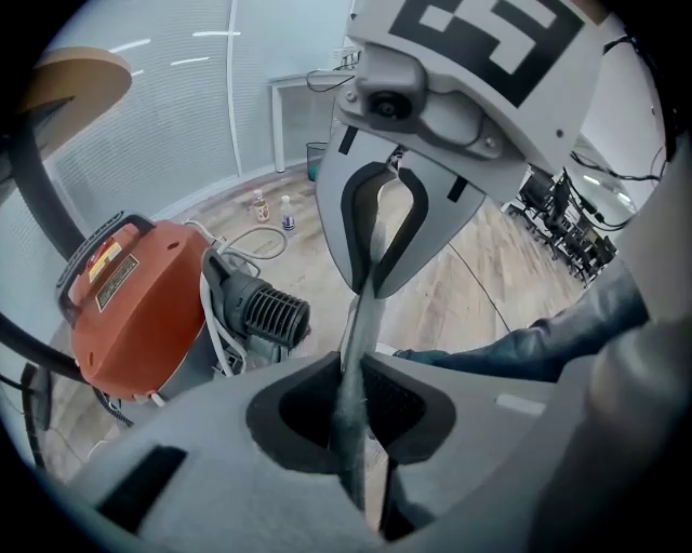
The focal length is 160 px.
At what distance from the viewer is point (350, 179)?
0.105 meters

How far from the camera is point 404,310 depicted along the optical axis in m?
0.597

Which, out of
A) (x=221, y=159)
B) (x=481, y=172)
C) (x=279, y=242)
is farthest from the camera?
(x=221, y=159)

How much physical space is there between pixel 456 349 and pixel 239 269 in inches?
28.43

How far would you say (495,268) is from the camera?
0.883 m

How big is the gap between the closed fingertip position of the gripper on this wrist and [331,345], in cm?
42.1

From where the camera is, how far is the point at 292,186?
3.500 ft

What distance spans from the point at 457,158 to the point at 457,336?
691 mm

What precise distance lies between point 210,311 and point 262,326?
4.9 centimetres

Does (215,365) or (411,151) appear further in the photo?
(215,365)

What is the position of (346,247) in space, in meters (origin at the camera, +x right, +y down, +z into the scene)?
(0.000, -0.019, 0.124)

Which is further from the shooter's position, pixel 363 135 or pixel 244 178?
pixel 244 178

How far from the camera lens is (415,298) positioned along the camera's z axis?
2.093ft

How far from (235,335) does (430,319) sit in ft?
2.108

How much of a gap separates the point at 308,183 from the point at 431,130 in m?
1.258

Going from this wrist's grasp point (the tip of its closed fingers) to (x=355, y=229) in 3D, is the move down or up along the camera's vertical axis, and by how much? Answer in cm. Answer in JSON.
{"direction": "up", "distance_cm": 8.6}

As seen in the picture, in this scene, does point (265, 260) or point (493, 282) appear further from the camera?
point (493, 282)

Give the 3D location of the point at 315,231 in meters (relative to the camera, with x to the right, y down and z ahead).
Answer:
(-0.155, -0.203, 0.796)

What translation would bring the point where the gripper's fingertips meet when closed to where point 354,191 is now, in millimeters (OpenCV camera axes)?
(-2, -112, 1)

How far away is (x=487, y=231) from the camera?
1200 mm

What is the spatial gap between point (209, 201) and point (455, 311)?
5.124 feet

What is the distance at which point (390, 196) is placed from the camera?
3.919 ft

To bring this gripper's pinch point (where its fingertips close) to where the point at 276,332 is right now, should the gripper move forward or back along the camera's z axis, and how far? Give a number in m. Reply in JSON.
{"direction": "forward", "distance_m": 0.029}

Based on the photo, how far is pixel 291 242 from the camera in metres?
0.725

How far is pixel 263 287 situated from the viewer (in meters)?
0.147

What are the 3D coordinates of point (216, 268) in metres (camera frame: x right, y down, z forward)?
(-0.113, -0.003, 0.121)

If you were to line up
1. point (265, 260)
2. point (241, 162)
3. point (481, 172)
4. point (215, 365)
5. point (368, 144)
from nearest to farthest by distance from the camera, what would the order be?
point (481, 172)
point (368, 144)
point (215, 365)
point (265, 260)
point (241, 162)
